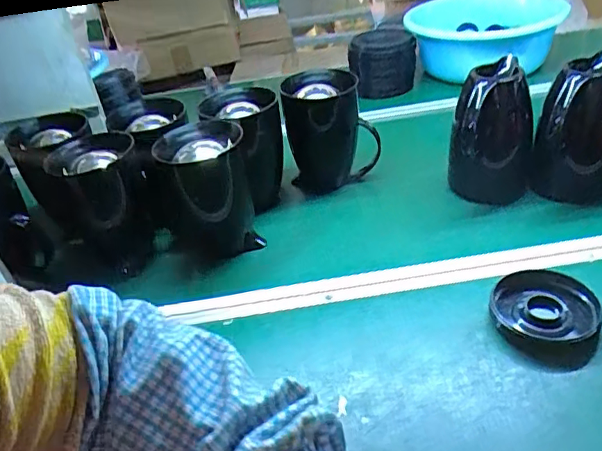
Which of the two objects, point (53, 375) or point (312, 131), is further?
point (312, 131)

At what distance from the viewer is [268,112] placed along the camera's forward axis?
873 millimetres

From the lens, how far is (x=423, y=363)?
629 millimetres

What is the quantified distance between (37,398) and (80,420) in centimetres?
2.7

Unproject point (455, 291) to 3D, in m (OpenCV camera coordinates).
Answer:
(0.210, 0.089, 0.724)

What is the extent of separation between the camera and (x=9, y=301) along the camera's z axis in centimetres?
28.6

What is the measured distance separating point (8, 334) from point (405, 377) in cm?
45.7

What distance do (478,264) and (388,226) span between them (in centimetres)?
20.4

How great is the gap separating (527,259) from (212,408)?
0.59 meters

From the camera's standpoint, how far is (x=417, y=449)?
0.54m

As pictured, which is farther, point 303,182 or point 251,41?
point 251,41

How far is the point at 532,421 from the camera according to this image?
55.5 centimetres

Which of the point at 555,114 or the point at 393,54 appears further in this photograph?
the point at 393,54

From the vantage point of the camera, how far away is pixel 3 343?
0.25 meters

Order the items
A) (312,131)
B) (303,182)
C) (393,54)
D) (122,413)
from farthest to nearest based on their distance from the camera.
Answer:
(393,54)
(303,182)
(312,131)
(122,413)

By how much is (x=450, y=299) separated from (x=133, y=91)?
72.4cm

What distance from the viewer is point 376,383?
610mm

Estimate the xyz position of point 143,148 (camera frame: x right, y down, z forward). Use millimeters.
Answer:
(-223, -108, 758)

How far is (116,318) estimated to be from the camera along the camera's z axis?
0.31m

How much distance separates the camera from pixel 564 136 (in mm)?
818

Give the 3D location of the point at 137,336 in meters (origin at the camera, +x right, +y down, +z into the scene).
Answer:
(-0.093, 0.063, 0.306)

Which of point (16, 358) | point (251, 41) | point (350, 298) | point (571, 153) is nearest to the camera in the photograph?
point (16, 358)

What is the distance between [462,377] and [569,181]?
0.42 meters
